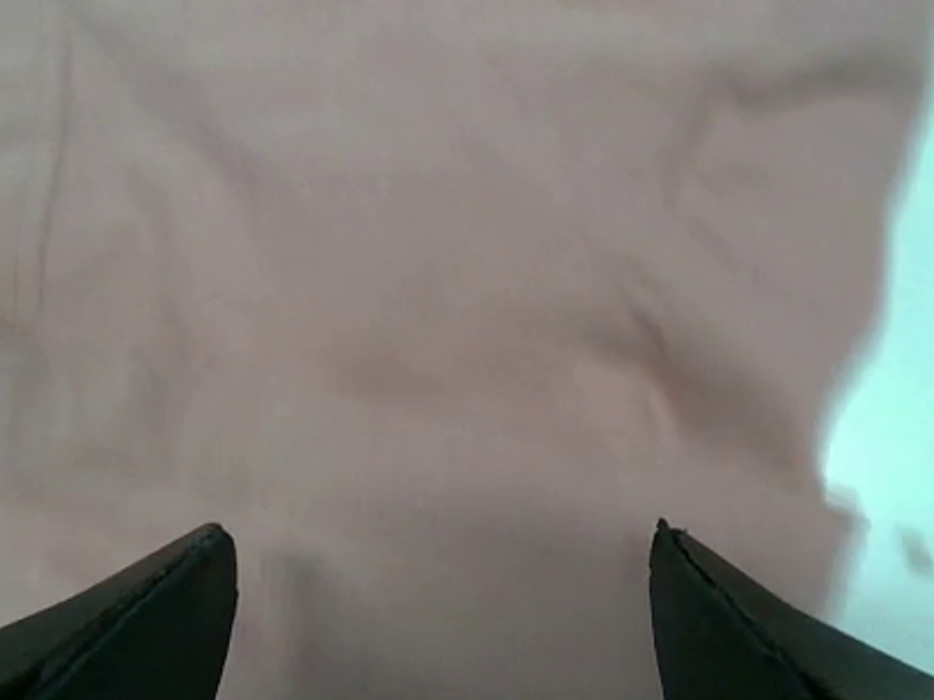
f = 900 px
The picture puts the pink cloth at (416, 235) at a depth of 20.9 cm.
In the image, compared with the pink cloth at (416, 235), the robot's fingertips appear lower.
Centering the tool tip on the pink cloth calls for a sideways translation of 0.9 cm to the left.
